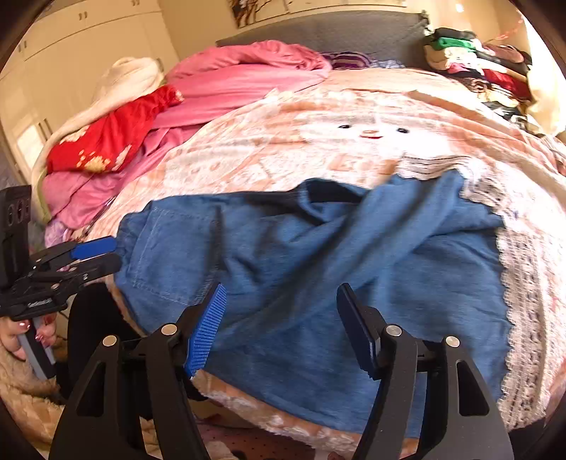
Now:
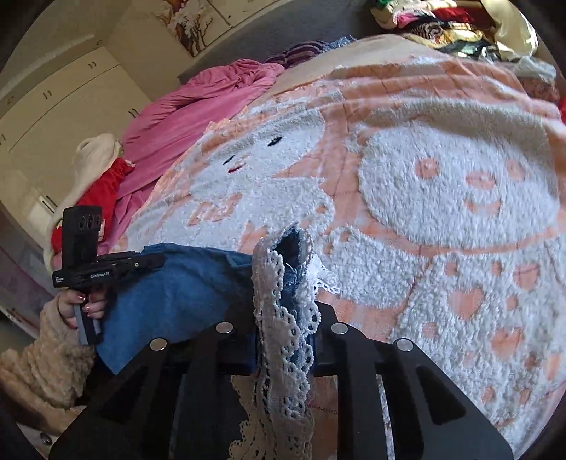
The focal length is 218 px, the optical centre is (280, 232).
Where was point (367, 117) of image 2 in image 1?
[483, 147]
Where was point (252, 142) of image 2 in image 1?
[374, 121]
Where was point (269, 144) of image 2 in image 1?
[397, 130]
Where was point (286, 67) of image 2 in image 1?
[333, 68]
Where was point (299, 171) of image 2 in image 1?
hidden
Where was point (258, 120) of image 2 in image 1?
[355, 105]
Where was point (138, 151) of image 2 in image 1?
[191, 87]
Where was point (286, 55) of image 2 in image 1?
[335, 57]
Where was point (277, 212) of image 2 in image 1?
hidden
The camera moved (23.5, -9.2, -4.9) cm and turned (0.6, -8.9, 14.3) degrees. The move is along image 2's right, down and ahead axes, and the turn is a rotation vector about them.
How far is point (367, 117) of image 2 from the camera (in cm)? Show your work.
Same point in image 1: (483, 147)
Lens distortion: too large to triangulate
Depth ≈ 23.1 cm
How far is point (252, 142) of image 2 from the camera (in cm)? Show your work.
Same point in image 1: (374, 121)
Lens distortion: too large to triangulate
Depth ≈ 39.2 cm
